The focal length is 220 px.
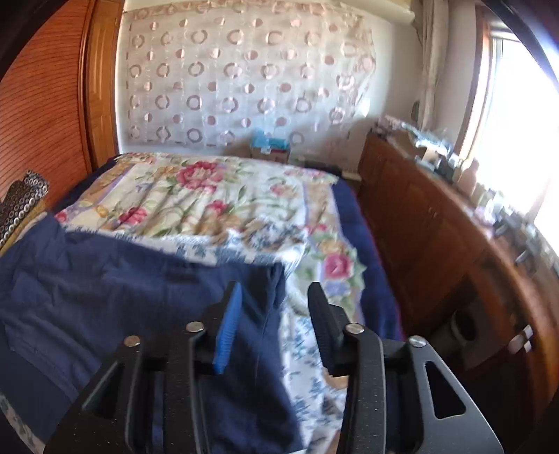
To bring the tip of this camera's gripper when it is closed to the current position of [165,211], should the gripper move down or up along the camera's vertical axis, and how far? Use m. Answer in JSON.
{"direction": "up", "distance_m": 0.119}

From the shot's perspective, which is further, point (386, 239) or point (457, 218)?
point (386, 239)

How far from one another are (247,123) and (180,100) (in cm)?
66.5

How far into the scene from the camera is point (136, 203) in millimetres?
797

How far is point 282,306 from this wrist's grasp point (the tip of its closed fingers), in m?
0.137

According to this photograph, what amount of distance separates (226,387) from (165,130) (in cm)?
214.3

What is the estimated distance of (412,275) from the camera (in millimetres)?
1075

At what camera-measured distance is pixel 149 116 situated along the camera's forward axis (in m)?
1.596

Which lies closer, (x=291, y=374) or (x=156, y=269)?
(x=156, y=269)

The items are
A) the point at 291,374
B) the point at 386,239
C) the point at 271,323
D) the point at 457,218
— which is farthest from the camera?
the point at 386,239

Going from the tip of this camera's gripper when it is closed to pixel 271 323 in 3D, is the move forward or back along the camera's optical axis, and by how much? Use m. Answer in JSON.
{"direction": "forward", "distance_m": 0.090}

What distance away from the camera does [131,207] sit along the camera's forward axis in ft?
2.526

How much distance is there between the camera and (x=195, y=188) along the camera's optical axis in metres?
0.942

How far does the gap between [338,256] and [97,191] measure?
1.095 metres

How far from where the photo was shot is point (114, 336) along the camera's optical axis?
6.71 inches

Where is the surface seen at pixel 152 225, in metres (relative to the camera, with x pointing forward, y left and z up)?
(0.704, 0.444, 0.023)

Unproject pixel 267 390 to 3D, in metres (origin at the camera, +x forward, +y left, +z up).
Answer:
(0.158, 0.005, -0.144)

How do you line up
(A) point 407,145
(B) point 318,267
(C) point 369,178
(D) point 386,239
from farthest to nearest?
(C) point 369,178 > (D) point 386,239 > (A) point 407,145 > (B) point 318,267

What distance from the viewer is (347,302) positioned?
1.910 ft

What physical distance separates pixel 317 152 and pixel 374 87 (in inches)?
33.04

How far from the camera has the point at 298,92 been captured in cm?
152.6

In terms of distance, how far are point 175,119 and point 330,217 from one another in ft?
5.483

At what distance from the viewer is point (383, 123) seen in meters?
1.490

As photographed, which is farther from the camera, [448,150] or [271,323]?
[448,150]

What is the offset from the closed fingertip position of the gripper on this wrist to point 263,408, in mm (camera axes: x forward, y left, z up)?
(16, 10, -121)

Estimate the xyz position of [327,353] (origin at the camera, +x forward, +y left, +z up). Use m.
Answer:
(0.069, -0.020, -0.045)

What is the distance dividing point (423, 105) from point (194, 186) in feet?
5.869
